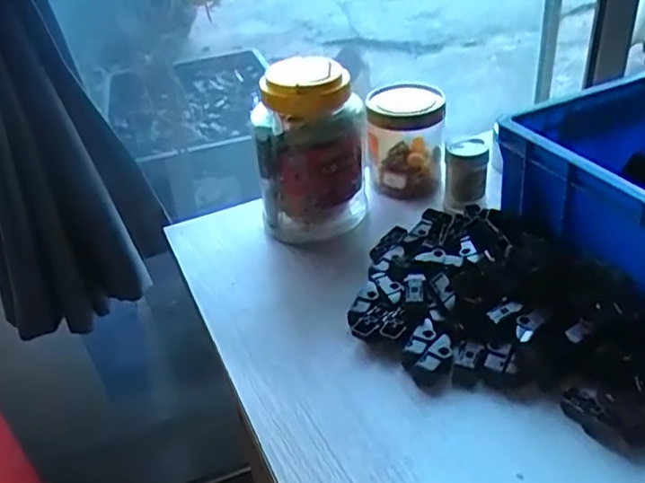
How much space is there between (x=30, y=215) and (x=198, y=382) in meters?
0.651

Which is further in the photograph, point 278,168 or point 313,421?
point 278,168

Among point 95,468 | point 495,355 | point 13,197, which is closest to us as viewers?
point 495,355

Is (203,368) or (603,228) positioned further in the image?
(203,368)

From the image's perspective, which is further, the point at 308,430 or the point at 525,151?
the point at 525,151

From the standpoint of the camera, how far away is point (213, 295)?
1.861 ft

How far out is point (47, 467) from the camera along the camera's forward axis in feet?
3.695

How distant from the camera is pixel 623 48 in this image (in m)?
0.974

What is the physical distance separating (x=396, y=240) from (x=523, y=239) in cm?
12.8

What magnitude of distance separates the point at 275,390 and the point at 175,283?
1.753ft

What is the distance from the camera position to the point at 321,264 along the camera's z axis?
61.7 centimetres

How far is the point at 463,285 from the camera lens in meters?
0.518

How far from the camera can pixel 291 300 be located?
1.927 ft

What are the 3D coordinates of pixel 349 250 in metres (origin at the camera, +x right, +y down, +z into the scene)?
(0.027, 0.009, 0.623)

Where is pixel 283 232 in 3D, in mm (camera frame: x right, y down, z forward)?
(-42, -9, 657)

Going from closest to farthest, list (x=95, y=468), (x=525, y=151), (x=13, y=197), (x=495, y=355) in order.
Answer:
(x=495, y=355) → (x=525, y=151) → (x=13, y=197) → (x=95, y=468)

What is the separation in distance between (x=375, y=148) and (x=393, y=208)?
8.0 cm

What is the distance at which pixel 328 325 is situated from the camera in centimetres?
54.9

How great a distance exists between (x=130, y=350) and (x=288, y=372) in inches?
27.43

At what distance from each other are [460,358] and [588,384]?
0.307ft

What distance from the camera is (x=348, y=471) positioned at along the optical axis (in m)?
0.428

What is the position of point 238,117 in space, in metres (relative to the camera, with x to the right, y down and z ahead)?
(-0.175, -0.259, 1.279)

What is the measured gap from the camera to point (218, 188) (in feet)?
4.266
